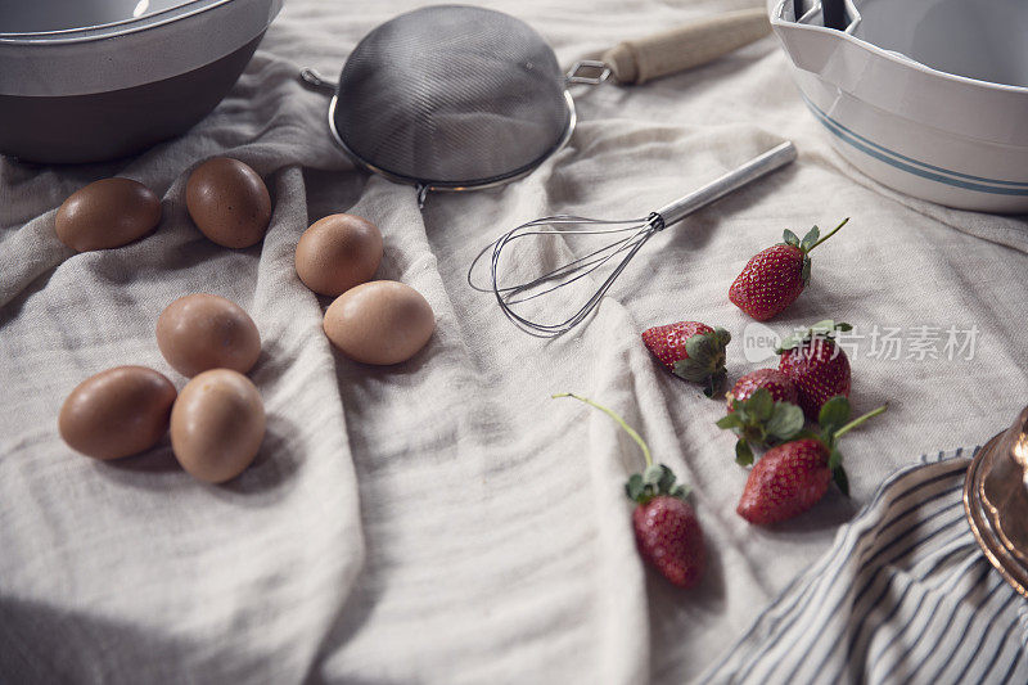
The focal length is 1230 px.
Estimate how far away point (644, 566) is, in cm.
54.3
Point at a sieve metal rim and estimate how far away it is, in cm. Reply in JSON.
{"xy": [456, 184], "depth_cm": 73.1}
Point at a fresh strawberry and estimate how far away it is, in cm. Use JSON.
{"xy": [662, 517], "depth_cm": 53.7}
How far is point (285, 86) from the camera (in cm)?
78.0
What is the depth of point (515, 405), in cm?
61.5
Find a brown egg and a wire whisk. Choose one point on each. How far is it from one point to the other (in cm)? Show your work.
Brown egg: pixel (117, 413), depth: about 55.4 cm
Wire whisk: pixel (604, 252), depth: about 70.3 cm
Difference across the image: about 24.4 cm
Depth difference = 70.3 - 55.4 = 14.9 cm
Straight-line distance = sqrt(difference across the image^2 + depth difference^2) = sqrt(24.4^2 + 14.9^2) = 28.6 cm
